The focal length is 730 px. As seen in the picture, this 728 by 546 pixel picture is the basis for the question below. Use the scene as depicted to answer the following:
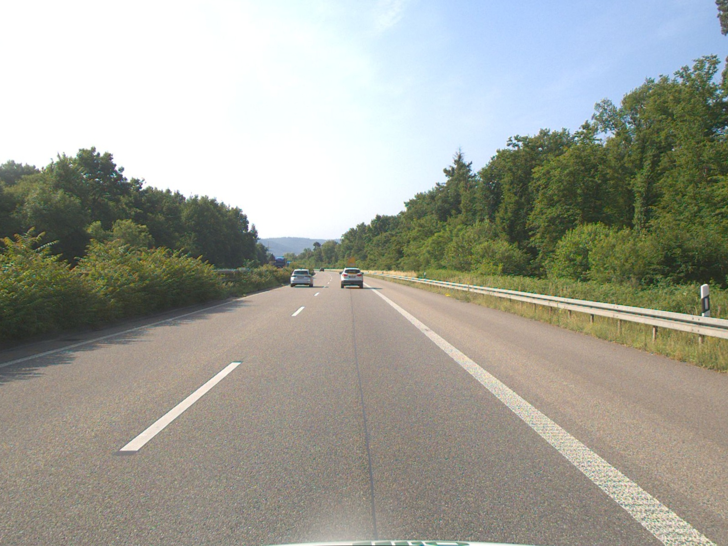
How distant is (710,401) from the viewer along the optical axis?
8.73 m

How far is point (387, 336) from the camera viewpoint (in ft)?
55.2

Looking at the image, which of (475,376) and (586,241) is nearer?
(475,376)

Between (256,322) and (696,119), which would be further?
(696,119)

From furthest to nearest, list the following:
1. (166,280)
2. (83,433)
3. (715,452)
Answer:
(166,280) > (83,433) > (715,452)

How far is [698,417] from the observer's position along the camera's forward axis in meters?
7.76

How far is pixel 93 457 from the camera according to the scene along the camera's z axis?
19.6 feet

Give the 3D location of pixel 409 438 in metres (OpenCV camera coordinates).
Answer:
(0.41, 1.44, 6.71)

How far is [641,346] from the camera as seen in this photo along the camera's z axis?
48.0 ft

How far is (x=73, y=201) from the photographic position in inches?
3130

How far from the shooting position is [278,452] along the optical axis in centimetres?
616

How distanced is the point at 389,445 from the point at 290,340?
373 inches

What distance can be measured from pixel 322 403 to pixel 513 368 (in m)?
4.22

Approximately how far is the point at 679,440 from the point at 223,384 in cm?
564

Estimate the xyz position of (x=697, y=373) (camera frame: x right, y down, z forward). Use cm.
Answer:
(507, 146, 1114)

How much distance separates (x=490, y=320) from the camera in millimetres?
22858

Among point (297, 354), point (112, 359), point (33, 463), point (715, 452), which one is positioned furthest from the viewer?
point (297, 354)

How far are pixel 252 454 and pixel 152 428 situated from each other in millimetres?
1397

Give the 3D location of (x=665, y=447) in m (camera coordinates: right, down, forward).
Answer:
(2.67, 1.46, 6.47)

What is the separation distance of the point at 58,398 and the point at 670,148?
63.1 m

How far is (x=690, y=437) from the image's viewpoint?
6820 mm

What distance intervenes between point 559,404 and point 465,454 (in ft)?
8.94

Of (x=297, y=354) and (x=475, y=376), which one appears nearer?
(x=475, y=376)
